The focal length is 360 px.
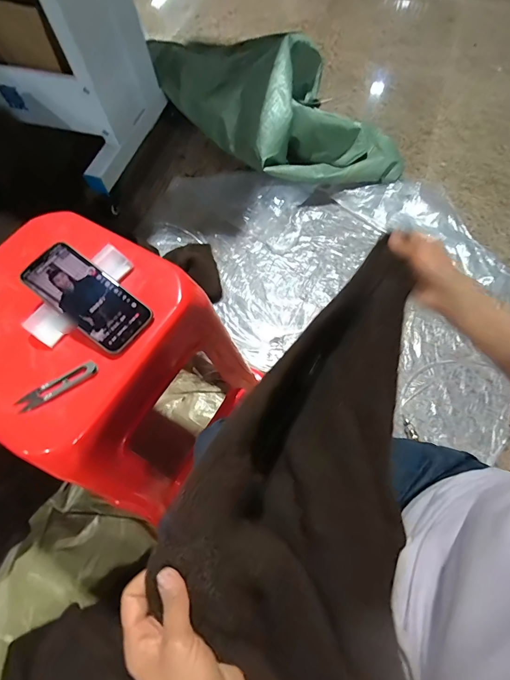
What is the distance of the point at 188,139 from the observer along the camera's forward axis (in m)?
1.321

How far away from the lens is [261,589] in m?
0.322

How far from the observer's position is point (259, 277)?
1108mm

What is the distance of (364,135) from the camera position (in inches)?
46.77

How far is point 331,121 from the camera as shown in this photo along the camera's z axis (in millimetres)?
1162

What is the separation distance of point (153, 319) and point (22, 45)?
1.295 m

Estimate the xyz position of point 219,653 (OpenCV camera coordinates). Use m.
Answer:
(-0.029, 0.253, 0.289)

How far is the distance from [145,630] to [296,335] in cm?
79.6

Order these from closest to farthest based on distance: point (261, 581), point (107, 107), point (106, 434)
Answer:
point (261, 581) → point (106, 434) → point (107, 107)

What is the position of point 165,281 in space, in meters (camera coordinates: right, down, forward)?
(-0.125, -0.082, 0.514)

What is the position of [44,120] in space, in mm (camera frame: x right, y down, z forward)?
(-667, -695, 1183)

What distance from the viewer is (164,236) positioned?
1180 millimetres

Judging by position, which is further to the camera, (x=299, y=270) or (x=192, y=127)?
(x=192, y=127)

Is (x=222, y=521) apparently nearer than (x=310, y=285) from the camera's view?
Yes

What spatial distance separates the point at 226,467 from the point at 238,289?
0.792 meters

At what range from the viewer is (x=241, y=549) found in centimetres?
33.5

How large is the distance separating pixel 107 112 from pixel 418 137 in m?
1.081

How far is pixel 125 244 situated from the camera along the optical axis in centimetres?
53.8

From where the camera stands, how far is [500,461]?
2.772 feet

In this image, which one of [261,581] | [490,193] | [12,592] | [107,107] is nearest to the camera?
[261,581]

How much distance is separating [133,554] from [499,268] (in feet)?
4.106

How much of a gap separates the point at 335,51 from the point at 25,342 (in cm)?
183.6

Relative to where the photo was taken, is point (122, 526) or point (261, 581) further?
point (122, 526)
